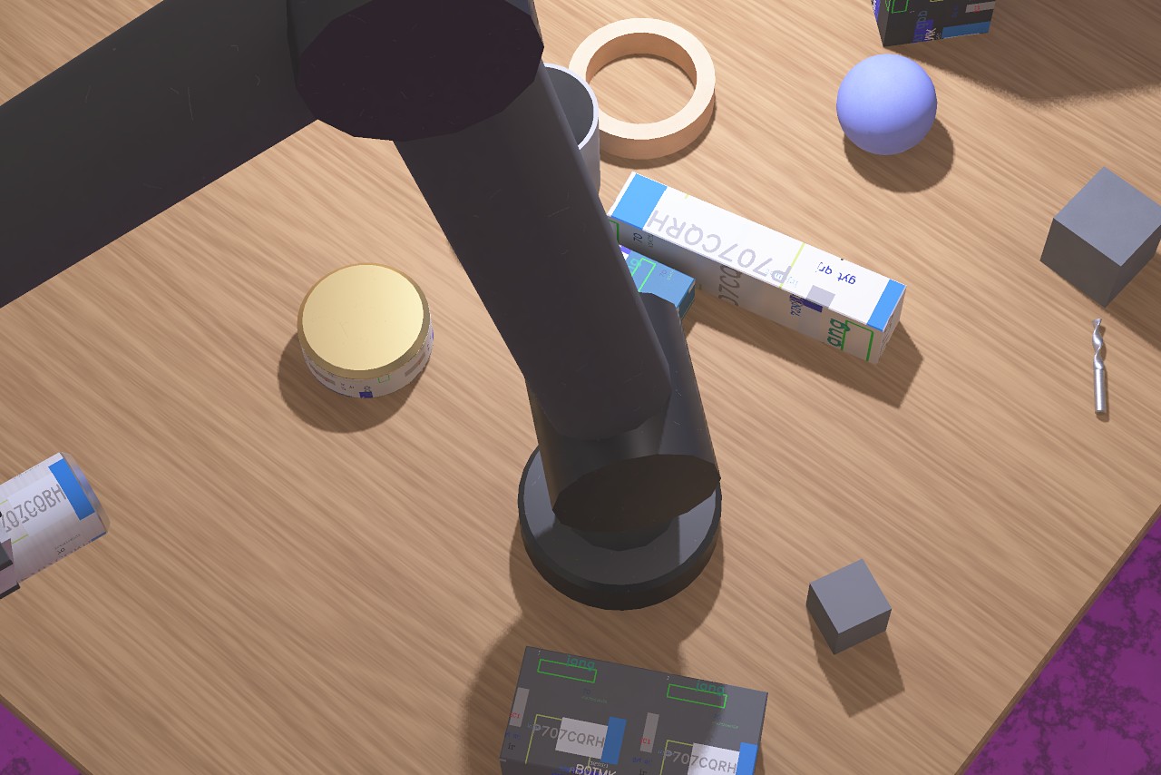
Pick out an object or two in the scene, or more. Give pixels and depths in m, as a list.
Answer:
- ball (886, 104): 1.424 m
- box (759, 268): 1.386 m

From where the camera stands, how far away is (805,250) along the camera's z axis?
4.566 ft

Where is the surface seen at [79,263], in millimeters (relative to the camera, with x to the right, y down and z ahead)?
(-333, -82, 1453)

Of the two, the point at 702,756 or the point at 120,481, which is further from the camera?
the point at 120,481

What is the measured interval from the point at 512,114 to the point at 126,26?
0.524ft

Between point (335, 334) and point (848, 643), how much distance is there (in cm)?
37.5

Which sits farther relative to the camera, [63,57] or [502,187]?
[63,57]

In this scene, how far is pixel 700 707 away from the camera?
121.2 cm

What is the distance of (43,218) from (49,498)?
0.35m

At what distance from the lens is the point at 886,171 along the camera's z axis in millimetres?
1472

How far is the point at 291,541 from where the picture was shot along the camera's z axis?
135.6 cm

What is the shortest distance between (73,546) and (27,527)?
0.03 metres

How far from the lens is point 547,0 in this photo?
1.54 metres

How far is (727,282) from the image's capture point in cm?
140.6

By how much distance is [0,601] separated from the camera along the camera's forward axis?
1342 millimetres

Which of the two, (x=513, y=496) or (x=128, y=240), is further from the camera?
(x=128, y=240)

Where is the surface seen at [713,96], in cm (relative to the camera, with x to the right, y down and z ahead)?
(9.0, -19.7, 148.3)

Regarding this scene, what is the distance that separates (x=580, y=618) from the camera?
4.356ft
